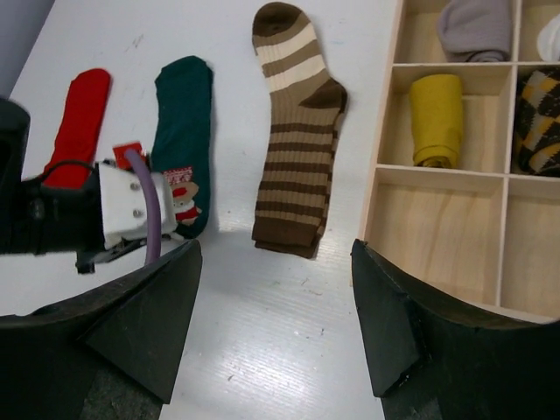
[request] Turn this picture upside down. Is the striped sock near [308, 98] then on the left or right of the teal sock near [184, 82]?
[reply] Left
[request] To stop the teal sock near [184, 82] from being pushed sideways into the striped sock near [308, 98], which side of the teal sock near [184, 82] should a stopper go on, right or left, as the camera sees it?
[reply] Right
